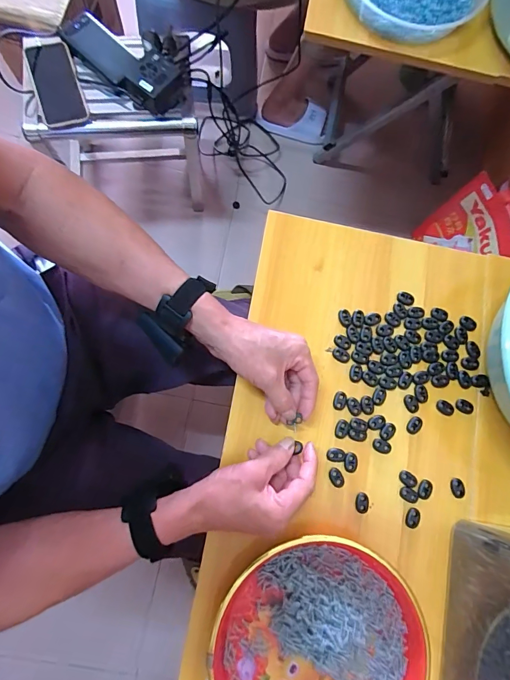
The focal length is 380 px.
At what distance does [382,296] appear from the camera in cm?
46.9

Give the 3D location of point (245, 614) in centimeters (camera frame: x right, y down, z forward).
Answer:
(-1.0, 29.0, 39.8)

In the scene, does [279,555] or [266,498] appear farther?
[279,555]

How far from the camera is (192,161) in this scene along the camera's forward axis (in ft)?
2.75

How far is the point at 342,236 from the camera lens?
0.47m

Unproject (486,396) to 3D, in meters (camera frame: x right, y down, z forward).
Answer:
(0.280, 0.068, 0.454)

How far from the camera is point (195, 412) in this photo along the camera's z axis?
0.88 m

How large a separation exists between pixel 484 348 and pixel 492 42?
1.429 feet

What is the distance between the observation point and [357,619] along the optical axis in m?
0.39

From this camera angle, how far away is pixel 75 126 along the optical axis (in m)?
0.64

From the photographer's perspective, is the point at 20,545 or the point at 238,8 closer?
the point at 20,545

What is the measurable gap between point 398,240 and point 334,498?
32.3 centimetres

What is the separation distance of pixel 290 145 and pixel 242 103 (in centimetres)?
15.9

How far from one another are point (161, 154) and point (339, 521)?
815 mm

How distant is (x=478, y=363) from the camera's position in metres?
0.46

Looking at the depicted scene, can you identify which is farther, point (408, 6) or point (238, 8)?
point (238, 8)

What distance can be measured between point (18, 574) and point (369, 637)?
34.8 centimetres

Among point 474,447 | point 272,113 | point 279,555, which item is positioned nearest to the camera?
point 279,555

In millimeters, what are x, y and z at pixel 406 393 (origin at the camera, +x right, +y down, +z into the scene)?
(181, 64, 451)

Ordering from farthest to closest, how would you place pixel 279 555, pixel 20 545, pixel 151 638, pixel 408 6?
1. pixel 151 638
2. pixel 408 6
3. pixel 279 555
4. pixel 20 545

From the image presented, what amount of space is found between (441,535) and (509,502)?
0.09m

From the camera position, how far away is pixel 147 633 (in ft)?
2.68

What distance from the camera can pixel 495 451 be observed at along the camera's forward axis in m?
0.45
